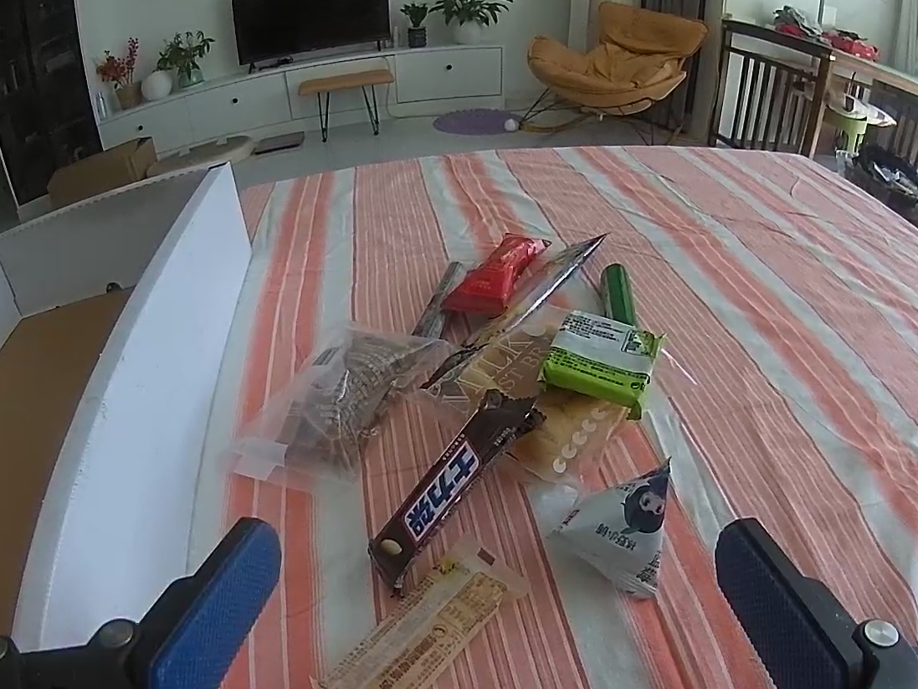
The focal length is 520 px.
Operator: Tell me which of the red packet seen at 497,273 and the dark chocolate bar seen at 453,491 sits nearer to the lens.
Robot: The dark chocolate bar.
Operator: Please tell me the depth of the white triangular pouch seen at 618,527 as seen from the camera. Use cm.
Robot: 20.4 cm.
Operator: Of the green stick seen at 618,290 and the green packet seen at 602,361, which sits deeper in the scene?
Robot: The green stick.
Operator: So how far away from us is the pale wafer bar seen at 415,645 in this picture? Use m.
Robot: 0.196 m.
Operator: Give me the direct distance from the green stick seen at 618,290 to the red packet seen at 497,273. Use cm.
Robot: 8.8 cm.
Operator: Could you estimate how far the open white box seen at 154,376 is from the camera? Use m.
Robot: 0.223 m.
